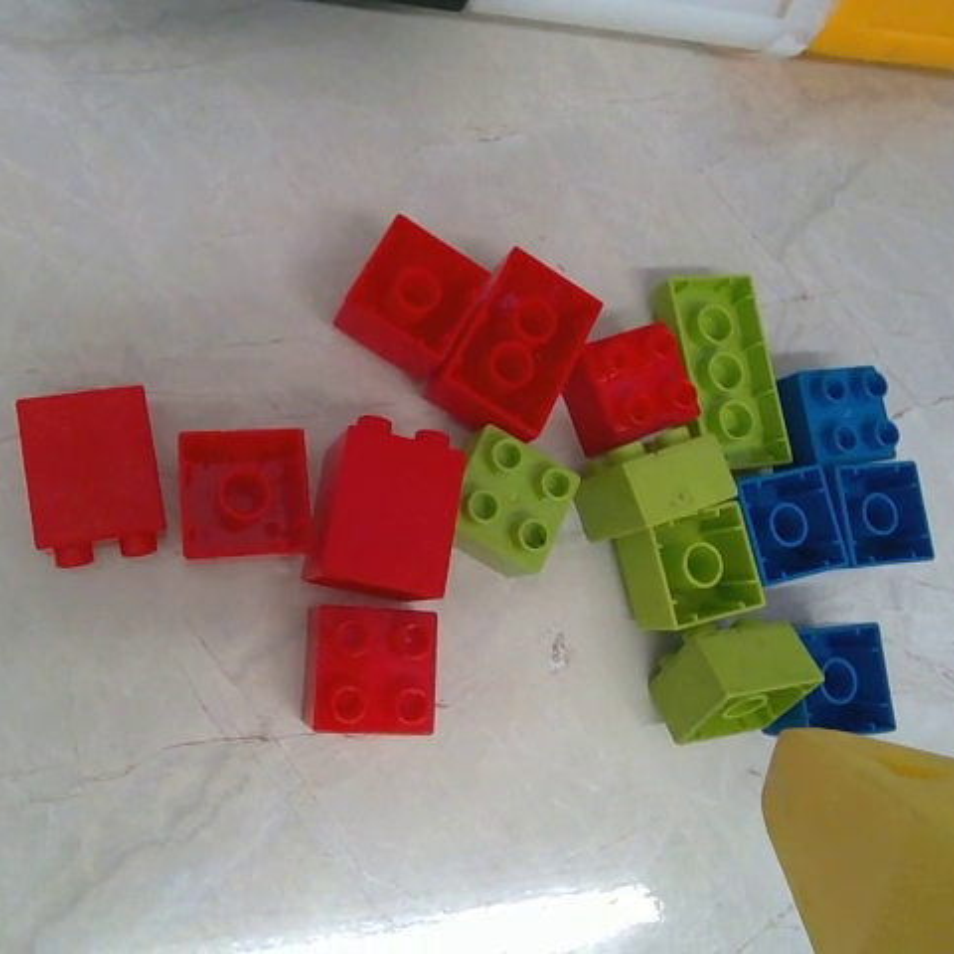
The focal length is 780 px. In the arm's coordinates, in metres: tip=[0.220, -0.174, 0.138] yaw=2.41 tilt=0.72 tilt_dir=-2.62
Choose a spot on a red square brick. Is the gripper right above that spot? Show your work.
Red square brick: at (374, 670)
Going straight down, the gripper lands at: (250, 708)
Offset right in the picture ≈ 0.029 m
Offset up in the picture ≈ 0.010 m
Picture right, in the arm's axes = (cos(yaw), sin(yaw)) = (cos(2.41), sin(2.41)) = (-0.744, 0.668)
Picture up, in the arm's axes = (-sin(yaw), cos(yaw)) = (-0.668, -0.744)
Move = offset right · picture right + offset up · picture up = 0.029 · (-0.744, 0.668) + 0.010 · (-0.668, -0.744) = (-0.028, 0.012) m
Target = tip + move = (0.220, -0.174) + (-0.028, 0.012) = (0.192, -0.162) m
Length of the move = √((-0.028)² + 0.012²) = 0.030 m
Lined up (within 0.02 m)? 0.030 ≥ 0.02, so no
